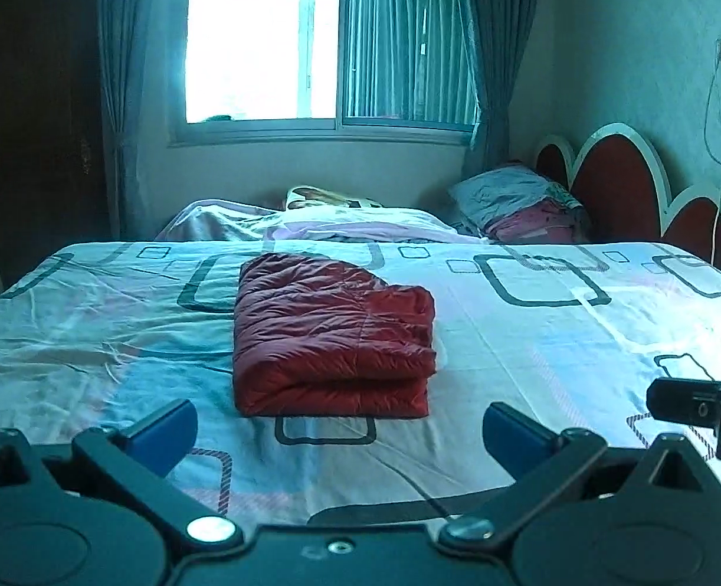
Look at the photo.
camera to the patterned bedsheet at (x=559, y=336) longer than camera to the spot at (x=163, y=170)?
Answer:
No.
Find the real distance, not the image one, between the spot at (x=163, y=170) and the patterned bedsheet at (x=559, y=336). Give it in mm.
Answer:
Roughly 1989 mm.
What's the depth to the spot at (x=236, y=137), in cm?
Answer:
Somewhere near 197.9 cm.
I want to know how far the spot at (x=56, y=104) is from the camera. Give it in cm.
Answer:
Roughly 166.3 cm from the viewpoint.
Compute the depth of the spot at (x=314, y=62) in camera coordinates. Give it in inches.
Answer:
Maybe 78.3 in.
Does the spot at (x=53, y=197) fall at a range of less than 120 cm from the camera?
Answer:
No.
